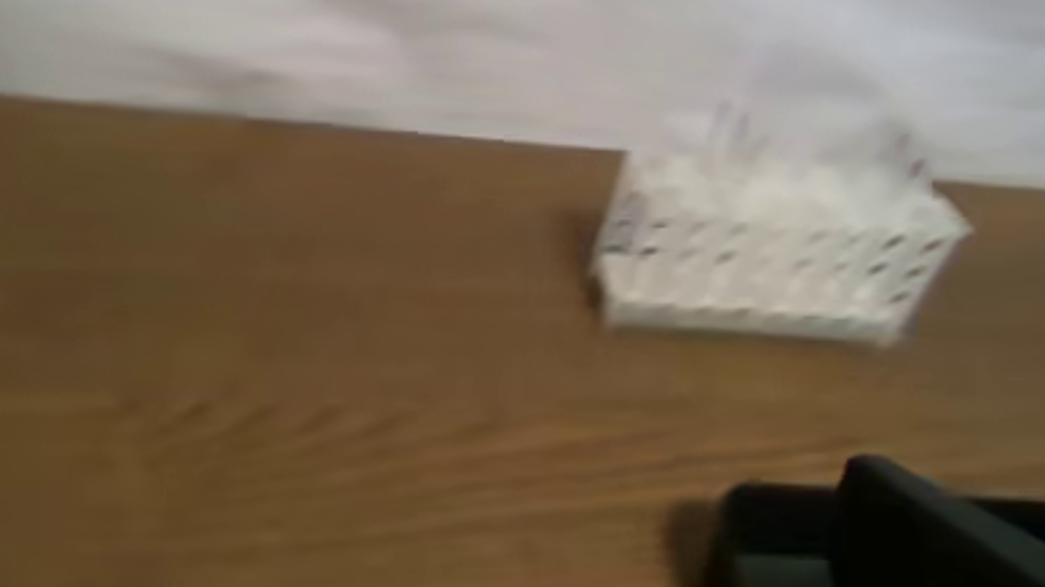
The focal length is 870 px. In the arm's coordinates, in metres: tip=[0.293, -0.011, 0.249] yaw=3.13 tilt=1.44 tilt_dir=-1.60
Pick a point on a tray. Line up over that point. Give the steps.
Tray: pixel (773, 548)
Spot straight below the gripper: below the picture
Error right in the picture ≈ 0.185 m
Error up in the picture ≈ 0.175 m
Picture right, in the arm's axes = (cos(yaw), sin(yaw)) = (cos(3.13), sin(3.13)) = (-1.000, 0.012)
Picture up, in the arm's axes = (-sin(yaw), cos(yaw)) = (-0.012, -1.000)
Move = error right × picture right + error up × picture up = 0.185 × (-1.000, 0.012) + 0.175 × (-0.012, -1.000) = (-0.187, -0.173) m
Goal = tip + move = (0.293, -0.011) + (-0.187, -0.173) = (0.106, -0.184) m
Length of the move = √((-0.187)² + (-0.173)²) = 0.255 m
Lined up before the move (within 0.02 m)? 0.255 ≥ 0.02, so no
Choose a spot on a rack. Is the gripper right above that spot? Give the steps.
Rack: pixel (781, 242)
Spot straight below the gripper: below the picture
Error right in the picture ≈ 0.207 m
Error up in the picture ≈ 0.317 m
Picture right, in the arm's axes = (cos(yaw), sin(yaw)) = (cos(3.13), sin(3.13)) = (-1.000, 0.012)
Picture up, in the arm's axes = (-sin(yaw), cos(yaw)) = (-0.012, -1.000)
Move = error right × picture right + error up × picture up = 0.207 × (-1.000, 0.012) + 0.317 × (-0.012, -1.000) = (-0.211, -0.315) m
Goal = tip + move = (0.293, -0.011) + (-0.211, -0.315) = (0.082, -0.326) m
Length of the move = √((-0.211)² + (-0.315)²) = 0.379 m
Lined up (within 0.02 m)? 0.379 ≥ 0.02, so no
